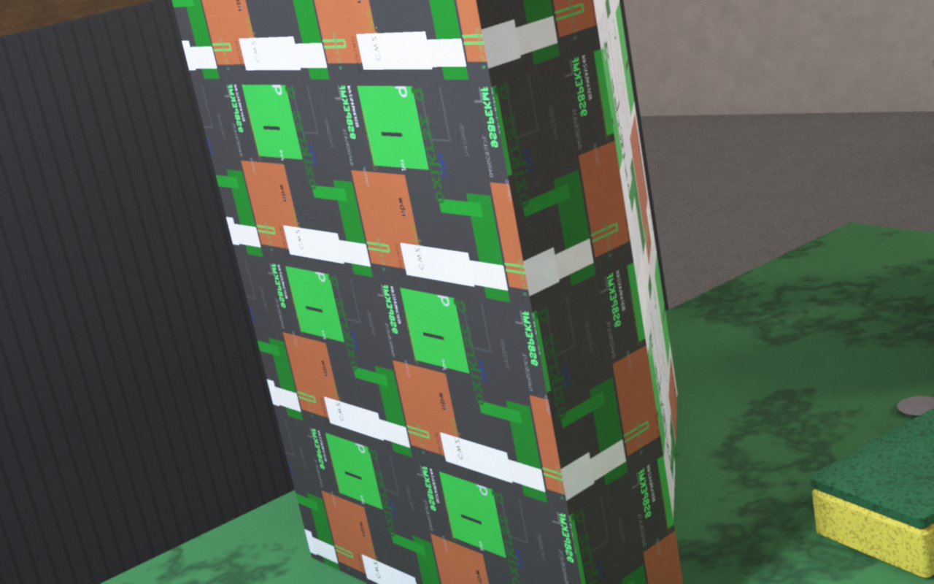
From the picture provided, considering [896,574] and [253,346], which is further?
[253,346]

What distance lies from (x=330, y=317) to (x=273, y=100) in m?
0.090

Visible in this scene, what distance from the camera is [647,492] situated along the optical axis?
497mm

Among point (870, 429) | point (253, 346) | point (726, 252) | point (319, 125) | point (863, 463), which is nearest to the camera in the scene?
point (319, 125)

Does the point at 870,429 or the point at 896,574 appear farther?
the point at 870,429

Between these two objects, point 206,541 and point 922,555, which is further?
point 206,541

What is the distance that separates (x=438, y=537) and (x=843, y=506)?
0.540 feet

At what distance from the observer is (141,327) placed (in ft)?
2.848

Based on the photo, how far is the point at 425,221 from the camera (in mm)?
474

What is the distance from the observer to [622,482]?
0.487 metres

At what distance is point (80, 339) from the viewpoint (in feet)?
2.772

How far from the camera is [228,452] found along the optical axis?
920 mm

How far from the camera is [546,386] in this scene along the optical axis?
1.494ft

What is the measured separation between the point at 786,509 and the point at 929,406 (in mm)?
112

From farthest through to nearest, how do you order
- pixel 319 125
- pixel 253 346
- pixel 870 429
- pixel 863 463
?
pixel 253 346 → pixel 870 429 → pixel 863 463 → pixel 319 125

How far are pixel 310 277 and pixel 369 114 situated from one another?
9.3 cm

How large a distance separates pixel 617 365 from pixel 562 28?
0.120 meters

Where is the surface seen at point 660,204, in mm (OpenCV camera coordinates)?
(542, -247, 3788)

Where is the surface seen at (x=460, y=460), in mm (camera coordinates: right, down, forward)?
(-2, 64, 510)

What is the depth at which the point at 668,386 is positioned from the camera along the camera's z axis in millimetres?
669

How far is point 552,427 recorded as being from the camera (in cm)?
46.0

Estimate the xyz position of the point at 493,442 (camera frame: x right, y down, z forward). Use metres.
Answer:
(0.010, 0.055, 0.489)

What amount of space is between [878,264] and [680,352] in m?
0.167
